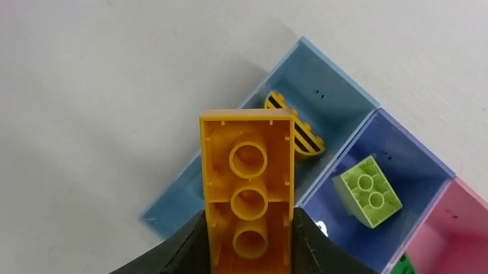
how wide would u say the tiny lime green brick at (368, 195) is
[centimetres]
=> 3.8
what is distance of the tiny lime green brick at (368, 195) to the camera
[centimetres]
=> 28.0
